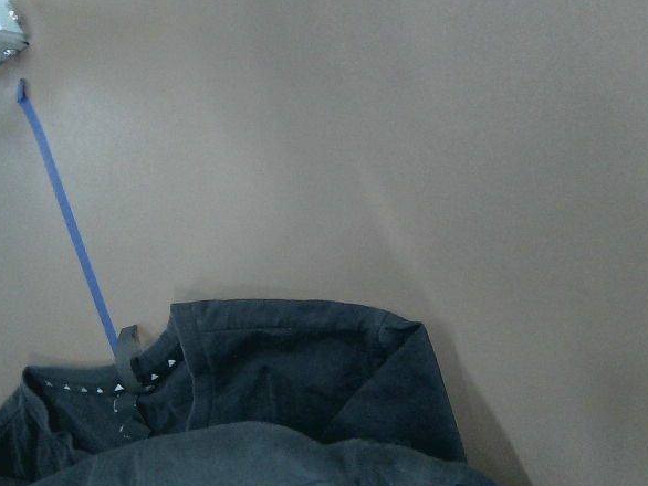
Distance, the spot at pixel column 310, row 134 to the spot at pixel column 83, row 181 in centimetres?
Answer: The distance is about 18.4 cm.
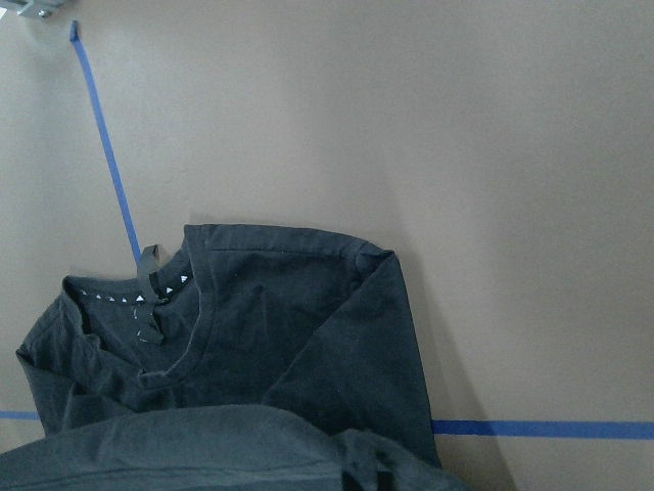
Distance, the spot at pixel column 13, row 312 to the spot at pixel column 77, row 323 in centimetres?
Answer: The distance is about 13.3 cm.
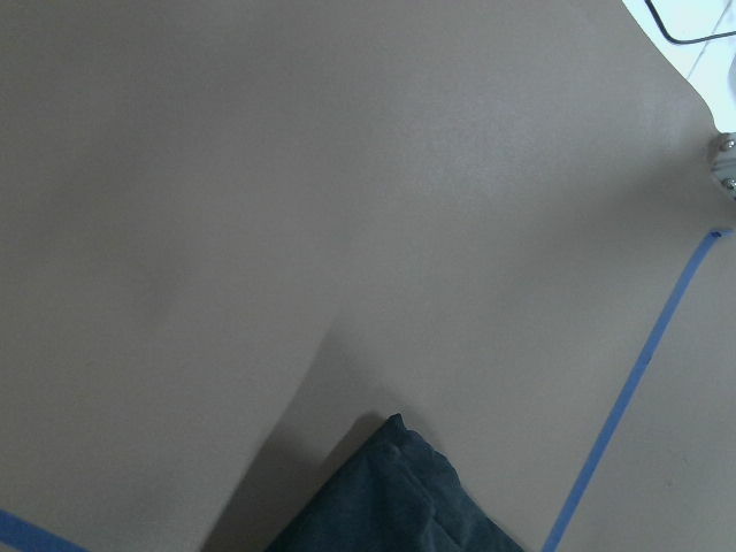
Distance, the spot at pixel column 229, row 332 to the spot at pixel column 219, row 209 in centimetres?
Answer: The distance is about 5.3 cm.
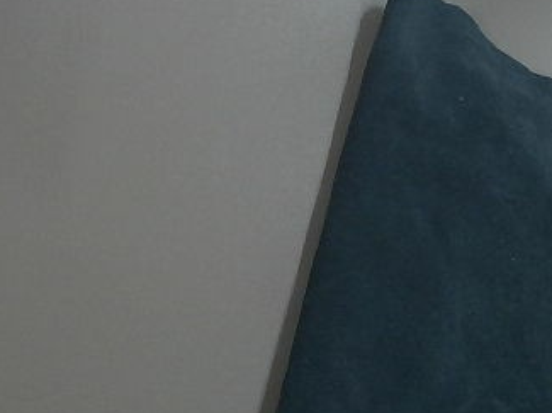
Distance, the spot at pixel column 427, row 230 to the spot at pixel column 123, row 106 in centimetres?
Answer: The distance is about 14.4 cm.
